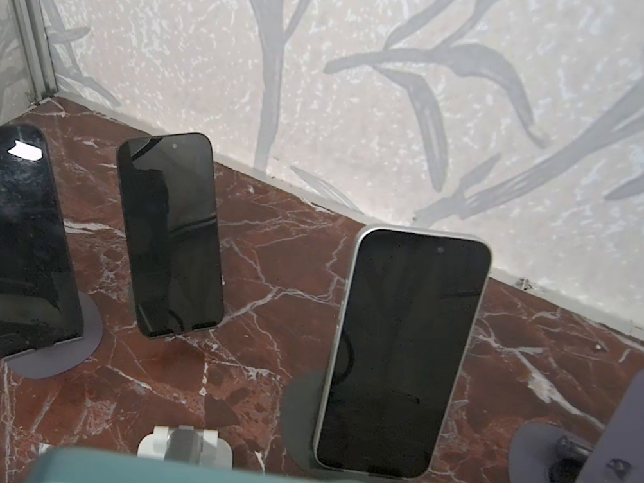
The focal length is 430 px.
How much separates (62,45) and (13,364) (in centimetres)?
49.5

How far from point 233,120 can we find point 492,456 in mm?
429

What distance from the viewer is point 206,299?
34.0 cm

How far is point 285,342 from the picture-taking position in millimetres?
379

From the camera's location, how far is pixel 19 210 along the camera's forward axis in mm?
254

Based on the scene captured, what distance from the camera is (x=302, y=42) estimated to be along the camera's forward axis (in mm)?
478

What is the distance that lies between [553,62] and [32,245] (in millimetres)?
435

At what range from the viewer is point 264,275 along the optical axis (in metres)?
0.426

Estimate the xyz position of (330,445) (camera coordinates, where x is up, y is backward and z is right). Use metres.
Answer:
(-0.117, -0.273, 0.003)

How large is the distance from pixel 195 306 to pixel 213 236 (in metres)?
0.055

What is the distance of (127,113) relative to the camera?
0.614 metres

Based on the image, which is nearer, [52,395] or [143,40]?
[52,395]

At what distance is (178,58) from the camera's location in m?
0.537

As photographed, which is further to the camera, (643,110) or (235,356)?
(643,110)

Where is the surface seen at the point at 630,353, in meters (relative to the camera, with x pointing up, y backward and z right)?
(-0.093, -0.459, 0.259)

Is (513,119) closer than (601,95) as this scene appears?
No

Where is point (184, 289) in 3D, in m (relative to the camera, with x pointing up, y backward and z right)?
(-0.037, -0.330, -0.110)

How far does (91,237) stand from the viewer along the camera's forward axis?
41.0 centimetres

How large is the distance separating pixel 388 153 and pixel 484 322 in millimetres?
188

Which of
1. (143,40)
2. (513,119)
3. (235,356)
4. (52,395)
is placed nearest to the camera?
(52,395)

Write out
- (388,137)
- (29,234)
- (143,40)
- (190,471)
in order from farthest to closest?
(143,40) → (388,137) → (29,234) → (190,471)

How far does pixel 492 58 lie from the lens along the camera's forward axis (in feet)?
1.423

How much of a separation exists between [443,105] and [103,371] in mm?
391
